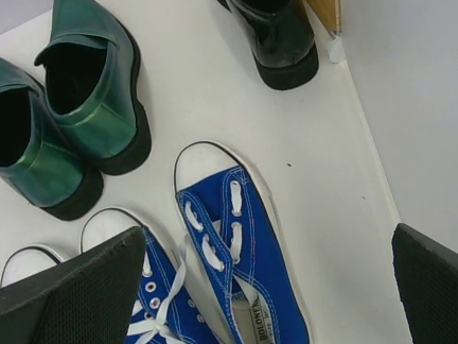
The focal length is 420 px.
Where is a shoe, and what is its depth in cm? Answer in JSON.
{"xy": [225, 204], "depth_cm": 39.7}
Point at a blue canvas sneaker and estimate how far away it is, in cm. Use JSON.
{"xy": [171, 342], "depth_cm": 34.6}
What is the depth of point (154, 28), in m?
0.574
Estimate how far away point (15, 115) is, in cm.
46.9
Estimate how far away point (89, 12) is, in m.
0.531
